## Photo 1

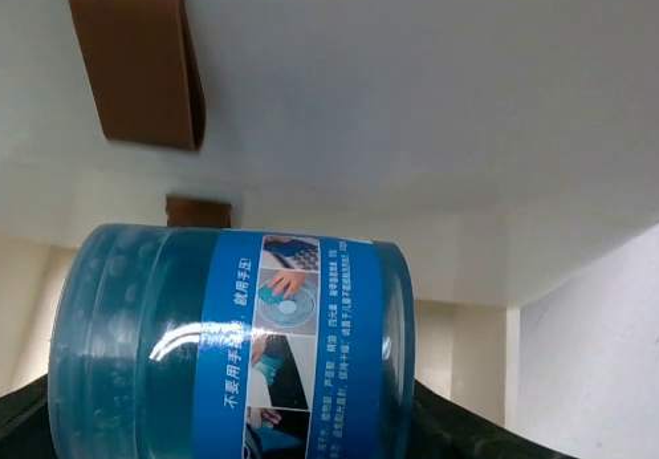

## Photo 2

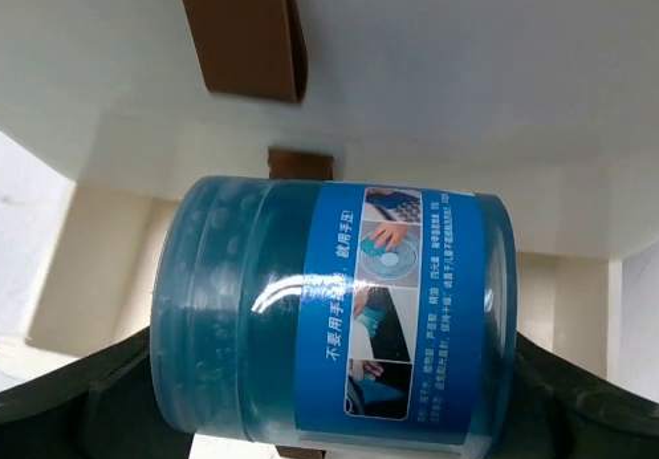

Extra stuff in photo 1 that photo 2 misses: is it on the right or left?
right

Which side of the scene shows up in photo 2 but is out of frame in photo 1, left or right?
left

